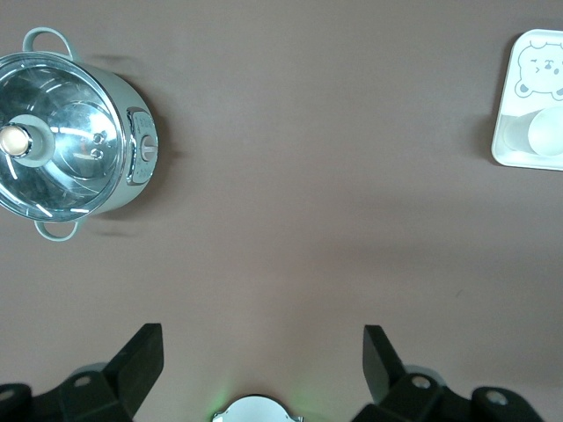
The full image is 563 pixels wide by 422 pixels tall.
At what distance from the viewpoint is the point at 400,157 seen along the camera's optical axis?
61.0cm

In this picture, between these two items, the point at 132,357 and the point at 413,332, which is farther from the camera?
the point at 413,332

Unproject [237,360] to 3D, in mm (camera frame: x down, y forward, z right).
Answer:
(300, 701, -96)

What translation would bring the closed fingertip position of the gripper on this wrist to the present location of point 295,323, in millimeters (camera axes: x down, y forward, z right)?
(156, 517, 32)

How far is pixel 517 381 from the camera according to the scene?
0.69m

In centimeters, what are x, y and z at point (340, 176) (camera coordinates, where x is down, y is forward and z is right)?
(-7.0, 62.0, 10.3)

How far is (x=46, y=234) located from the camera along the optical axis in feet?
1.76

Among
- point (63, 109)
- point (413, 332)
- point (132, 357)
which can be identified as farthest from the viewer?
point (413, 332)

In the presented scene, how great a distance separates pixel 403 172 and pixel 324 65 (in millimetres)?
235

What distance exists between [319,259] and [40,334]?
603 millimetres

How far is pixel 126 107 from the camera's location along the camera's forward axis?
0.51 metres

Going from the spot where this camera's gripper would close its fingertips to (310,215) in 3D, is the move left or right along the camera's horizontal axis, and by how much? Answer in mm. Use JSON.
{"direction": "right", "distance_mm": 60}

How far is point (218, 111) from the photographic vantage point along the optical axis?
1.984ft

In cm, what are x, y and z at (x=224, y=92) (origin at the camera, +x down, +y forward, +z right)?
(-21.5, 59.8, -10.5)

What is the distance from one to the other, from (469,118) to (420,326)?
1.323 ft

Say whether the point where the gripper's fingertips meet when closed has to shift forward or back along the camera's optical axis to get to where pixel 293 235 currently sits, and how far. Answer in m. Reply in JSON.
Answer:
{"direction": "forward", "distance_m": 0.481}

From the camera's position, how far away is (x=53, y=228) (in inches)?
25.65

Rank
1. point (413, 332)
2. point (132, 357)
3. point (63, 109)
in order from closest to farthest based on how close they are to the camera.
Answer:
point (132, 357) → point (63, 109) → point (413, 332)

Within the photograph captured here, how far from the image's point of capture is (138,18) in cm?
57.8

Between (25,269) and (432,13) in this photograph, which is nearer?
(432,13)

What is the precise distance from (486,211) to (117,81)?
0.67m

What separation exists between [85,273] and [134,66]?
409mm

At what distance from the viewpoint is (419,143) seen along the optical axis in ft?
1.98

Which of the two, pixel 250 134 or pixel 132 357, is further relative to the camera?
pixel 250 134

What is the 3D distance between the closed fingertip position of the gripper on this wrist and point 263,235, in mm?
484

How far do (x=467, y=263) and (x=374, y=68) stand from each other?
0.40 m

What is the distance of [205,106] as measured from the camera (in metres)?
0.60
